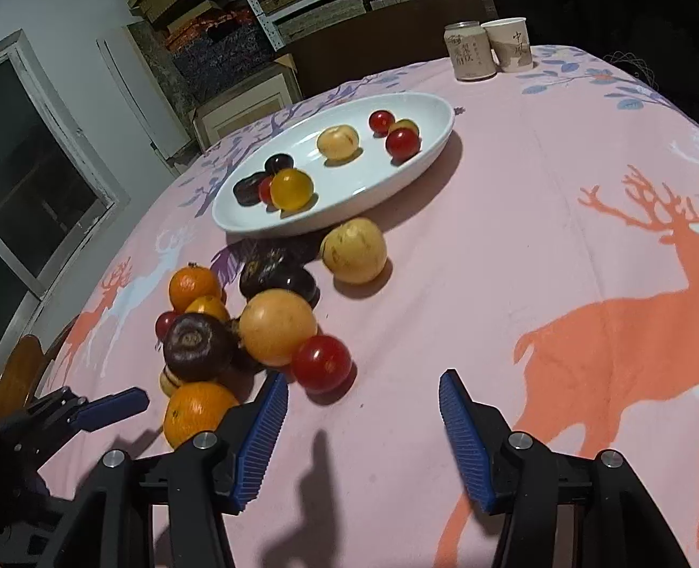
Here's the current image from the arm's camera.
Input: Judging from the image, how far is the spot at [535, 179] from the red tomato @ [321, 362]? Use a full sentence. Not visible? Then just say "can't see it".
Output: The segment joining the spot at [535, 179] and the red tomato @ [321, 362] has a length of 194mm.
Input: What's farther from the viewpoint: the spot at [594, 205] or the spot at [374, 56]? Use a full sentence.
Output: Between the spot at [374, 56] and the spot at [594, 205], the one that lies farther from the camera is the spot at [374, 56].
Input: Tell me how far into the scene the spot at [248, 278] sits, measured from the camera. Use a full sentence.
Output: The distance from the camera to the spot at [248, 278] is 228mm.
